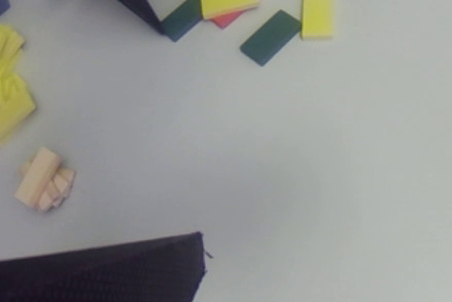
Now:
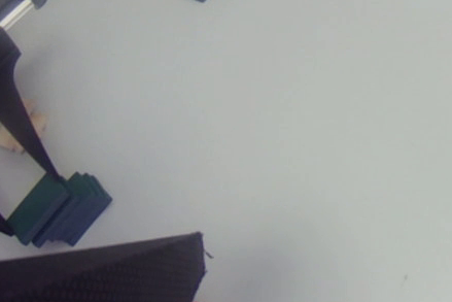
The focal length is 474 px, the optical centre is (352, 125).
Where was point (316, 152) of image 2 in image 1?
[371, 284]
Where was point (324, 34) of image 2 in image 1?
[397, 139]
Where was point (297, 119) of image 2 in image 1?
[355, 241]
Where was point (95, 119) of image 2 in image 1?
[130, 192]
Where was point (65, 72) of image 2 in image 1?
[98, 123]
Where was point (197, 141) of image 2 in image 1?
[242, 247]
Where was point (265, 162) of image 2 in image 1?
[315, 286]
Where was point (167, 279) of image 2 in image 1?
on the gripper
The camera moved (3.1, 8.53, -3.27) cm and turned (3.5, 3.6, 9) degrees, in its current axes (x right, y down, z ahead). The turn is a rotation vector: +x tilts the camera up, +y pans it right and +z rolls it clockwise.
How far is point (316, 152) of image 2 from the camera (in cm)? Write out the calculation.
Match in image 1: (371, 284)
Lens distortion: too large to triangulate
Depth ~ 27.9 cm
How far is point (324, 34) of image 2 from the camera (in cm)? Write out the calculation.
Match in image 1: (397, 139)
Lens distortion: small
Without the rotation = (397, 139) rotated by (-3.5, -3.6, -9) degrees = (371, 163)
Shift in y = 163 - 34 = 129 px
Pixels from centre = 163 - 125 = 38 px
Depth = (focal length * move down - pixels from centre * move ahead) / shift = (474 * 8.53 - 38 * (-3.27)) / 129 = (4043.22 - (-124.26)) / 129 = 4167.48 / 129 = 32.3 cm
